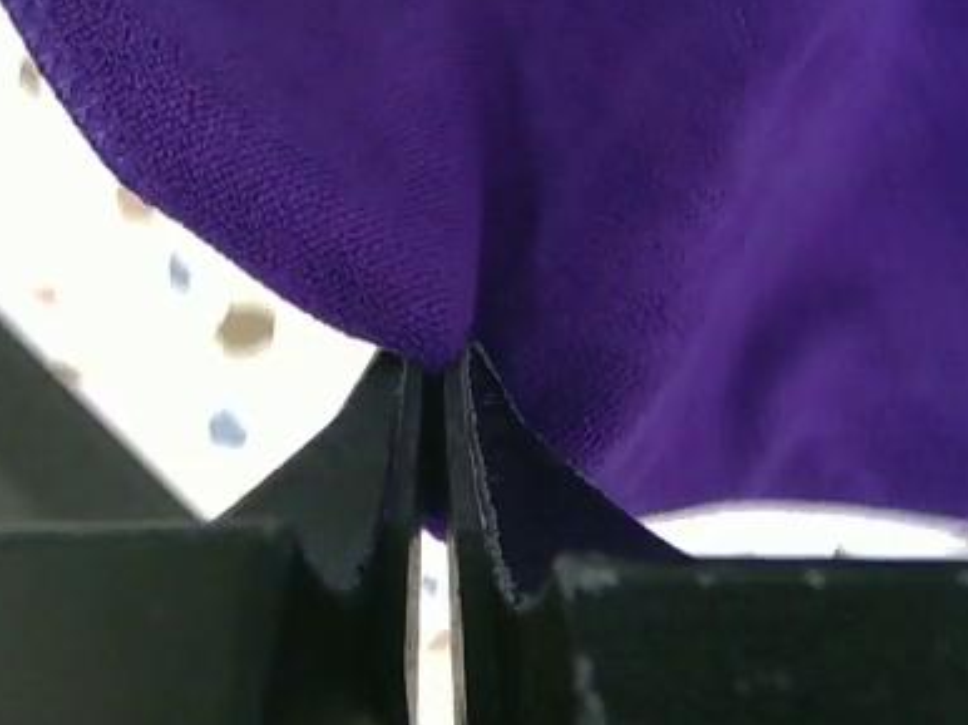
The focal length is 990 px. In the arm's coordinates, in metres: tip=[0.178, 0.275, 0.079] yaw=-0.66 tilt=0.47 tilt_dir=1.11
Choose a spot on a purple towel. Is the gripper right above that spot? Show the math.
Purple towel: at (715, 33)
Spot straight below the gripper: (472, 192)
Error right in the image ≈ 0.044 m
Error up in the image ≈ 0.040 m
Image right, in the arm's axes = (cos(yaw), sin(yaw)) = (cos(-0.66), sin(-0.66)) = (0.790, -0.613)
Image up, in the arm's axes = (-sin(yaw), cos(yaw)) = (0.613, 0.790)
Move = error right * image right + error up * image up = 0.044 * (0.790, -0.613) + 0.040 * (0.613, 0.790) = (0.059, 0.005) m
Target = tip + move = (0.178, 0.275) + (0.059, 0.005) = (0.237, 0.280) m
Distance to move = sqrt(0.059^2 + 0.005^2) = 0.059 m
Lined up (within 0.02 m)? 0.059 >= 0.02, so no
